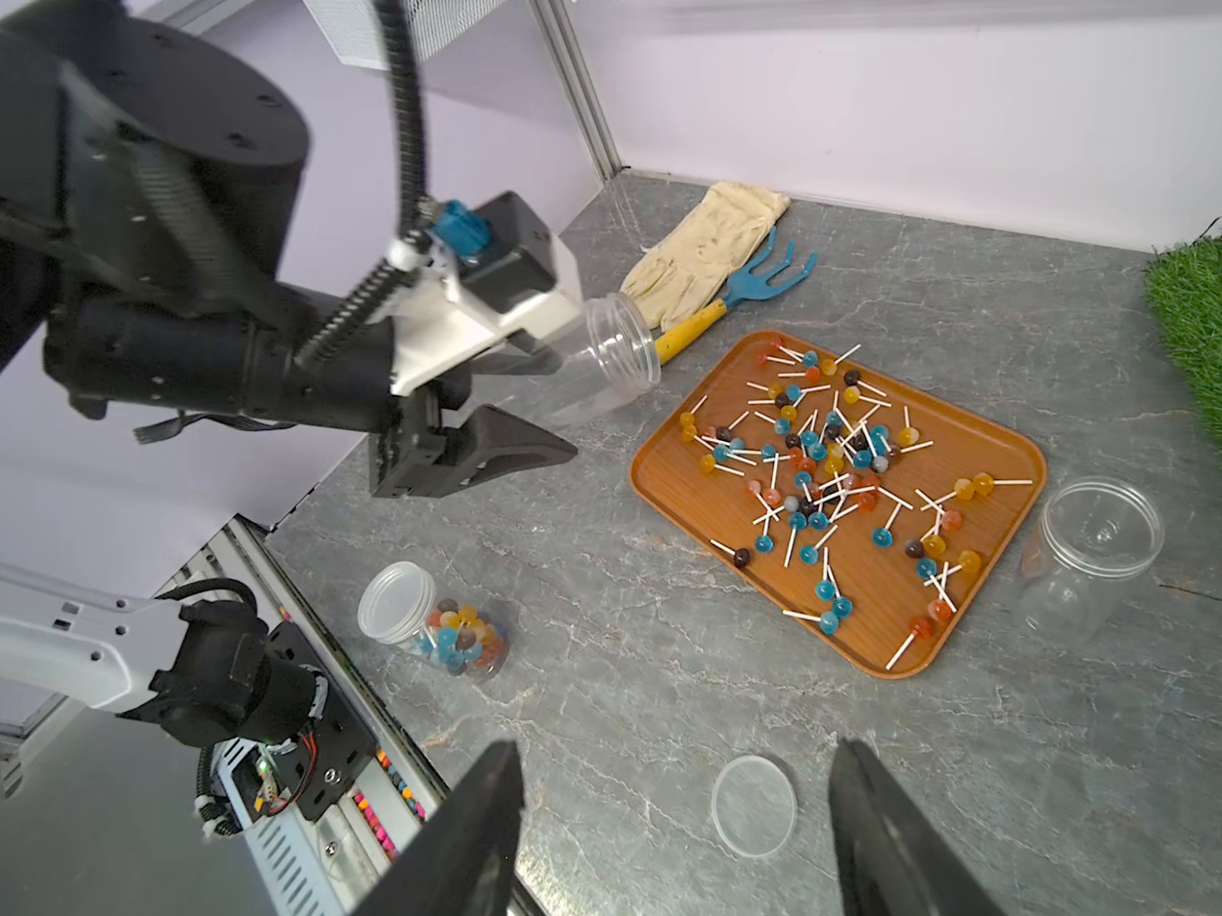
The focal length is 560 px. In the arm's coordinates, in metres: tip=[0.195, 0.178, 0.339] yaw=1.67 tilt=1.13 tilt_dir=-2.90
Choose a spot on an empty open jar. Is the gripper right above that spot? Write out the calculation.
Empty open jar: at (1086, 555)
Spot straight below the gripper: (825, 880)
Offset right in the picture ≈ 0.161 m
Offset up in the picture ≈ 0.126 m
Picture right, in the arm's axes = (cos(yaw), sin(yaw)) = (cos(1.67), sin(1.67)) = (-0.099, 0.995)
Picture up, in the arm's axes = (-sin(yaw), cos(yaw)) = (-0.995, -0.099)
Move = offset right · picture right + offset up · picture up = 0.161 · (-0.099, 0.995) + 0.126 · (-0.995, -0.099) = (-0.141, 0.148) m
Goal = tip + move = (0.195, 0.178) + (-0.141, 0.148) = (0.054, 0.326) m
Distance to move = √((-0.141)² + 0.148²) = 0.204 m
Lined up (within 0.02 m)? 0.204 ≥ 0.02, so no
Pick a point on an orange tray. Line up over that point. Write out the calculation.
Orange tray: at (990, 459)
Spot straight below the gripper: (825, 880)
Offset right in the picture ≈ 0.172 m
Offset up in the picture ≈ 0.260 m
Picture right, in the arm's axes = (cos(yaw), sin(yaw)) = (cos(1.67), sin(1.67)) = (-0.099, 0.995)
Picture up, in the arm's axes = (-sin(yaw), cos(yaw)) = (-0.995, -0.099)
Move = offset right · picture right + offset up · picture up = 0.172 · (-0.099, 0.995) + 0.260 · (-0.995, -0.099) = (-0.276, 0.145) m
Goal = tip + move = (0.195, 0.178) + (-0.276, 0.145) = (-0.081, 0.323) m
Distance to move = √((-0.276)² + 0.145²) = 0.312 m
Lined up before moving (within 0.02 m)? 0.312 ≥ 0.02, so no
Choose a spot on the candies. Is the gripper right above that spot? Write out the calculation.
Candies: at (818, 475)
Spot straight below the gripper: (825, 880)
Offset right in the picture ≈ 0.036 m
Offset up in the picture ≈ 0.273 m
Picture right, in the arm's axes = (cos(yaw), sin(yaw)) = (cos(1.67), sin(1.67)) = (-0.099, 0.995)
Picture up, in the arm's axes = (-sin(yaw), cos(yaw)) = (-0.995, -0.099)
Move = offset right · picture right + offset up · picture up = 0.036 · (-0.099, 0.995) + 0.273 · (-0.995, -0.099) = (-0.275, 0.009) m
Goal = tip + move = (0.195, 0.178) + (-0.275, 0.009) = (-0.080, 0.187) m
Distance to move = √((-0.275)² + 0.009²) = 0.275 m
Lined up (within 0.02 m)? 0.275 ≥ 0.02, so no
